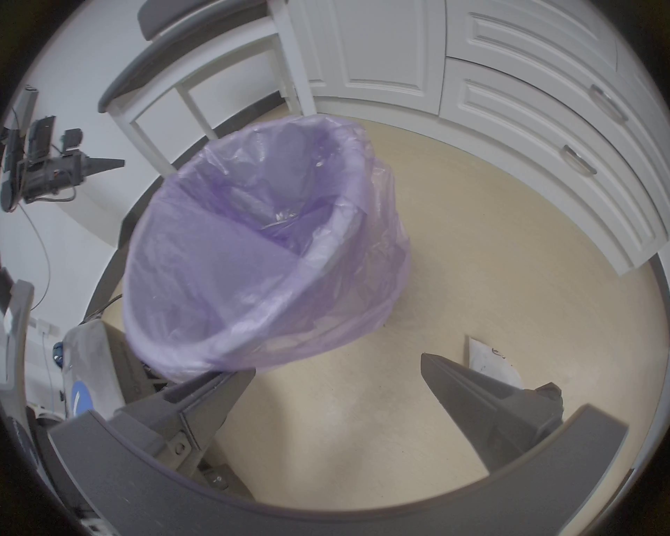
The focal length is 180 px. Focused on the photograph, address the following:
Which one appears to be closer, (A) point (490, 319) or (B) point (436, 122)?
(A) point (490, 319)

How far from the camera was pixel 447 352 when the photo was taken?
0.24m

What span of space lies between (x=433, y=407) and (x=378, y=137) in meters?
0.71

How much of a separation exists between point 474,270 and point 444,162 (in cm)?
33.0

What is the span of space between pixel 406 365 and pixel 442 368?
0.703 ft

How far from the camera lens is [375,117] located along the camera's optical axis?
543 mm

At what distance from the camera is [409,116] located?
1.483ft

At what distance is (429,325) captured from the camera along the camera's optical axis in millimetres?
267

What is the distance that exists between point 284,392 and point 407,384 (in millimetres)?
199

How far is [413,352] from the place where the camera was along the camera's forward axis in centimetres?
25.5

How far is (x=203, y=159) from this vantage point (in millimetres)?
148

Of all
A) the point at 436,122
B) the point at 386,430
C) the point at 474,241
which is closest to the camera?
the point at 386,430

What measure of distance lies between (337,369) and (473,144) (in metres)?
0.67

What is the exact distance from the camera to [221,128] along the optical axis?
29.19 inches

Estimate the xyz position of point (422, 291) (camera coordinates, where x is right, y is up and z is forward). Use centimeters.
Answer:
(15.2, -4.0, 29.2)

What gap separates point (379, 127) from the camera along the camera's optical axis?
537 mm

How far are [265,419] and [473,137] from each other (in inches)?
32.59

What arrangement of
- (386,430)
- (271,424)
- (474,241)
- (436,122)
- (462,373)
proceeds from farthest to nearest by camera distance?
(436,122) → (474,241) → (271,424) → (386,430) → (462,373)

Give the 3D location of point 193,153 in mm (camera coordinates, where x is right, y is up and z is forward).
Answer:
(-778, 637, 732)

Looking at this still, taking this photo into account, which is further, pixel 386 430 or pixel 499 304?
pixel 499 304

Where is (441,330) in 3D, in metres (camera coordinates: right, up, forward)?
(0.173, -0.101, 0.259)

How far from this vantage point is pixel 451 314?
265 millimetres

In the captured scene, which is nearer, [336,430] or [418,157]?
[336,430]
